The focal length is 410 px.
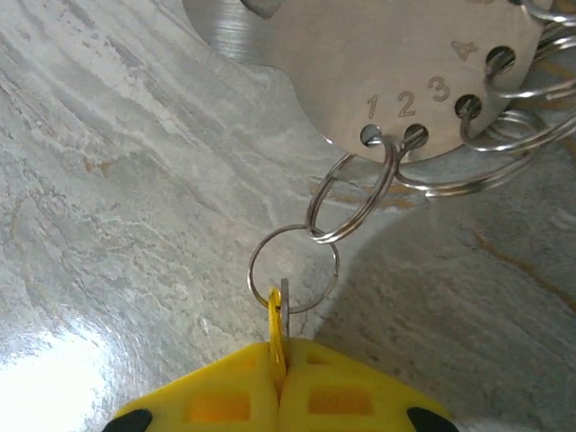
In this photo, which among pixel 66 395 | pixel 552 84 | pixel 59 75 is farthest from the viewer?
pixel 66 395

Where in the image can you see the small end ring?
(294,267)

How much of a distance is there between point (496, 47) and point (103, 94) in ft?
0.320

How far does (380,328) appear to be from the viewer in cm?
8.8

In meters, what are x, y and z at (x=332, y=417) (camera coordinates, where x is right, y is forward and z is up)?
(0.007, 0.063, -0.030)

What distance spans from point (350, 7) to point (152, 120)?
5.7 cm

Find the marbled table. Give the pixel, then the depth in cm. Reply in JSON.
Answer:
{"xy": [63, 165], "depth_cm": 12.6}

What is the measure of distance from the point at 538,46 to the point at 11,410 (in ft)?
0.701

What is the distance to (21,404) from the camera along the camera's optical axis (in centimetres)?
16.2

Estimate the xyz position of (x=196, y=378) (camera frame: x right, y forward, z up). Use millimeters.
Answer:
(-17, 75, -30)

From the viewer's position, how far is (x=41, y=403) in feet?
0.507

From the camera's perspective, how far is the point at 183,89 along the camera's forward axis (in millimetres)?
100

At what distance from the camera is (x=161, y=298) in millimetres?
116

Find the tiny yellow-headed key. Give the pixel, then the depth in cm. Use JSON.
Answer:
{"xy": [278, 319], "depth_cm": 8.8}

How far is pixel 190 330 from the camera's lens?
11.3cm

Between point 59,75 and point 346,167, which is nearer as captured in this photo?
point 346,167

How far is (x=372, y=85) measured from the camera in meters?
0.080

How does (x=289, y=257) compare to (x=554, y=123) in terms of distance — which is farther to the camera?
(x=289, y=257)

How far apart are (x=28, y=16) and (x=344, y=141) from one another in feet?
0.359

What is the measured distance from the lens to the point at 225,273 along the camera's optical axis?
0.104 m
